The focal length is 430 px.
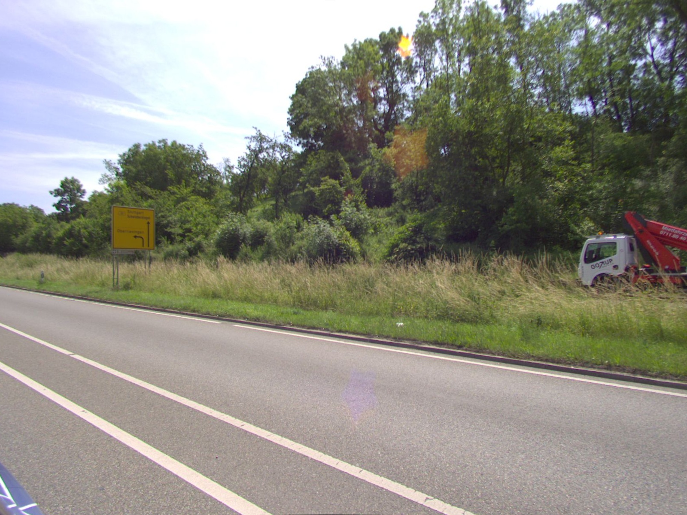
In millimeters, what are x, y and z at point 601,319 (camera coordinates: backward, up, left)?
(-7503, -1034, -4452)

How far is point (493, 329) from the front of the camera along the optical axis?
7984 millimetres

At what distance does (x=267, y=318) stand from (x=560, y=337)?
6084 mm

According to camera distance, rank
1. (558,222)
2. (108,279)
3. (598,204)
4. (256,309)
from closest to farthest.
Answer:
(256,309), (108,279), (558,222), (598,204)

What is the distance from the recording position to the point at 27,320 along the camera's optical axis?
11501 mm

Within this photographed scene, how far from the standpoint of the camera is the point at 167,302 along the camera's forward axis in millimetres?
14130

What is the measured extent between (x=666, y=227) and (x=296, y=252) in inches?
763

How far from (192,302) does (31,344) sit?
563 centimetres

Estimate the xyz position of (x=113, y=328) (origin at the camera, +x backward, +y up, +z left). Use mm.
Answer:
(-10002, -1630, 5433)

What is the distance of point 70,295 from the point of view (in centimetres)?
1920

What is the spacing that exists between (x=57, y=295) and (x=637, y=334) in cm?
2270

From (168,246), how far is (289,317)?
35.8 metres

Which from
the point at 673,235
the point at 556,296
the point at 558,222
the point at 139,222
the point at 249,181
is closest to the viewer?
the point at 556,296

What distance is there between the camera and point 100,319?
11817 millimetres

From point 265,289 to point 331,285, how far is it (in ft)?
7.38

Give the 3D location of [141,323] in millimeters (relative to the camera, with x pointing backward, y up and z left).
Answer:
(-10897, -1646, 5181)

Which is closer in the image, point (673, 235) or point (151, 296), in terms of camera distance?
point (673, 235)

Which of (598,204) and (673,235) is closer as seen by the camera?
(673,235)

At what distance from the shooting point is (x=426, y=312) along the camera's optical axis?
9635mm

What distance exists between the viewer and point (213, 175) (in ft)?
184

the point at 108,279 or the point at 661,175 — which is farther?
the point at 661,175

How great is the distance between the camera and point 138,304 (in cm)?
1467

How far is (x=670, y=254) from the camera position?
14.2 metres
